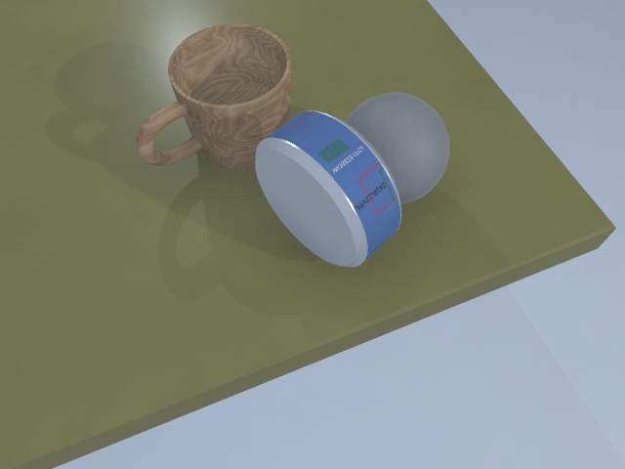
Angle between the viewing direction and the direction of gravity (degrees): 31
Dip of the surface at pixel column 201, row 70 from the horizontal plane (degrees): 87
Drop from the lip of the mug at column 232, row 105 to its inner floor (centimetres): 5.2
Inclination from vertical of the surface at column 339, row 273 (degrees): 90
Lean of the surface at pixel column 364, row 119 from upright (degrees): 54
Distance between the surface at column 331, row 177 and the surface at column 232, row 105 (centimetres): 9.0
